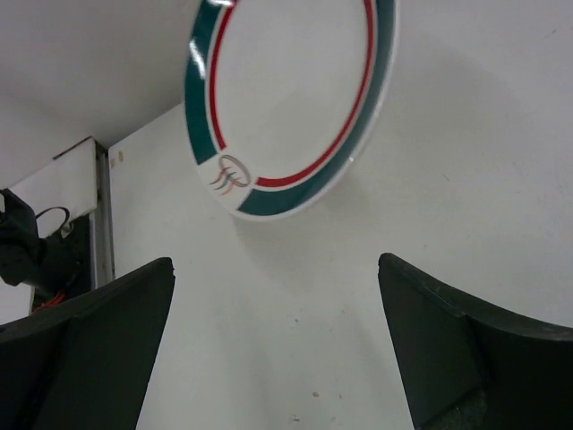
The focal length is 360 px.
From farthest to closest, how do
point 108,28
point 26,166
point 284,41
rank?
point 26,166 > point 108,28 > point 284,41

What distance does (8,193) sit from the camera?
42.5 cm

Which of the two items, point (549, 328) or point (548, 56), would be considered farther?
point (548, 56)

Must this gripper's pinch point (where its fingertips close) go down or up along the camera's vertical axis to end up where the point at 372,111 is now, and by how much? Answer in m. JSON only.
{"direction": "up", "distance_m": 0.072}

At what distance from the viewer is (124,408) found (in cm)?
10.4

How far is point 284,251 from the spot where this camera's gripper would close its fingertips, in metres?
0.251

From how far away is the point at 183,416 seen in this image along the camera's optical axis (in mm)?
349

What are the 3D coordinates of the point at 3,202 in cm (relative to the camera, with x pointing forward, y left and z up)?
(40.8, 33.2, 1.7)

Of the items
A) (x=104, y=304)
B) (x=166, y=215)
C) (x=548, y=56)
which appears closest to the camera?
(x=104, y=304)

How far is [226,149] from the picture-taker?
0.269 m

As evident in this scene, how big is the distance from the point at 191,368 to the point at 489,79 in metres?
0.470

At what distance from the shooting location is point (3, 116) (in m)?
0.599

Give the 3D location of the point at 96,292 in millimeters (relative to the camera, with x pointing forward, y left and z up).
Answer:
(104, 57, -22)

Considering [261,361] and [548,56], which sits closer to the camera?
[261,361]

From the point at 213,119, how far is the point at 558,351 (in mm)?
270

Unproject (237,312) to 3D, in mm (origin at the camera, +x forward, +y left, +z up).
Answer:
(384, 55, -103)

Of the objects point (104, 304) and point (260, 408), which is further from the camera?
point (260, 408)

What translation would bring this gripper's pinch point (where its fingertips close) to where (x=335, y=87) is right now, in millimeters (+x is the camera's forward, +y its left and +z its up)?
(55, -32, 94)

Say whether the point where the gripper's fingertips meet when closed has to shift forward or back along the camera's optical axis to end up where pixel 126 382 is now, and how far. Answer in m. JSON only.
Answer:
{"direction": "back", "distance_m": 0.043}

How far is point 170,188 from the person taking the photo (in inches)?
20.79

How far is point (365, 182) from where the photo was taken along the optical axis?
401 mm

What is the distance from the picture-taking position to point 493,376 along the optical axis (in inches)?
2.59

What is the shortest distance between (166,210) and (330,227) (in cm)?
25.0

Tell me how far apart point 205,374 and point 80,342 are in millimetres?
310

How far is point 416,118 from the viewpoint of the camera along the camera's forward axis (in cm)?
42.0

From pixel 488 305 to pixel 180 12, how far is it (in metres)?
0.639

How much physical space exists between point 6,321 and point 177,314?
0.302 metres
